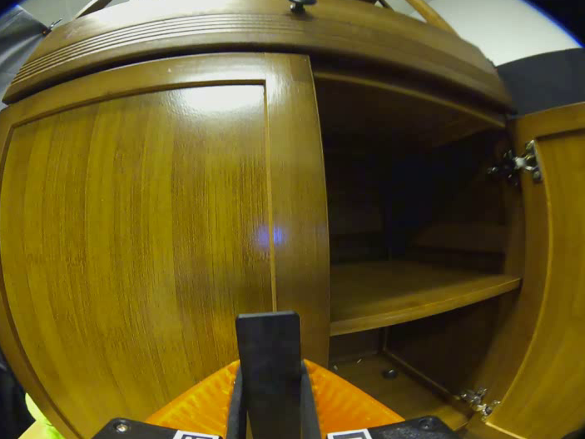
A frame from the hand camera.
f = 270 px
For this image, determine the depth of the spot at pixel 453,172. I need it in centimetres. Say it as you would aloud.
Answer:
thirty-three centimetres
The spot at pixel 363,337 — depth (centimetres)? Say it as you would aloud.
Answer:
fifty-four centimetres
Which is closer to the camera if you compare the spot at pixel 416,295 and the spot at pixel 425,304?
Answer:
the spot at pixel 425,304
whats closer to the camera the spot at pixel 195,336 or the spot at pixel 407,241
Answer:
the spot at pixel 195,336
Please report the distance between the lens and the spot at pixel 153,79. I need it in centimetres. Say it as you would aloud.
Answer:
fourteen centimetres
Estimate, in the real 3D scene, the distance from the spot at pixel 195,336 to the spot at pixel 153,79. I need it in centimetres. Say it as you would aloud.
Answer:
twenty centimetres
The spot at pixel 407,241 and the spot at pixel 425,304: distance (centimetres)? Say it as you would aloud.
Answer:
thirty centimetres
Distance, the spot at pixel 416,295 to the spot at pixel 453,172 (centimetres)? Say it as you would aloud.
Answer:
twenty-three centimetres
